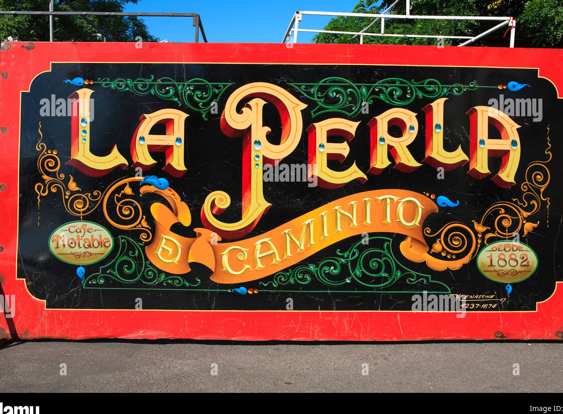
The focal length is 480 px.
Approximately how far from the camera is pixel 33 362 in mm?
4499

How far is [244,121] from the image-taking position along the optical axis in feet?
16.0

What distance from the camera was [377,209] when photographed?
490 cm

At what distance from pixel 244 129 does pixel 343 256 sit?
1634 millimetres

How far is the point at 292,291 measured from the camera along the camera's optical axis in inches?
193

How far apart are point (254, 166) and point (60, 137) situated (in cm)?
200

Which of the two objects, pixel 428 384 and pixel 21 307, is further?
pixel 21 307

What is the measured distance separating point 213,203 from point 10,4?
17227 mm

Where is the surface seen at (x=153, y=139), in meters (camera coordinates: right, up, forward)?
(-1.29, 0.69, 4.87)

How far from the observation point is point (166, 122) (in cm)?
490

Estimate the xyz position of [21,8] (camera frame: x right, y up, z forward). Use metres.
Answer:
(-9.42, 7.20, 17.50)

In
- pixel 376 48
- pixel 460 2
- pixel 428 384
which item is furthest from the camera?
pixel 460 2

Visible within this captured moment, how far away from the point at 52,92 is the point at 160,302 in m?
2.40

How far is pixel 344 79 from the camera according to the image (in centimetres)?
489

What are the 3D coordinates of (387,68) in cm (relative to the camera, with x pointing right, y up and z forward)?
(108, 142, 489)

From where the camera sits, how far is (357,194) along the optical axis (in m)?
4.90

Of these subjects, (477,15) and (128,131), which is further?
(477,15)

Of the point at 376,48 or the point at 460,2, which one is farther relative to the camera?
the point at 460,2

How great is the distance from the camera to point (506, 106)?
4.89m

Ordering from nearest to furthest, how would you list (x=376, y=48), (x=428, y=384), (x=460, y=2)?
1. (x=428, y=384)
2. (x=376, y=48)
3. (x=460, y=2)

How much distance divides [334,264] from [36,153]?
127 inches

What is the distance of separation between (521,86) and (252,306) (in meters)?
3.55

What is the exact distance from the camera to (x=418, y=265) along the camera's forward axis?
4883 mm
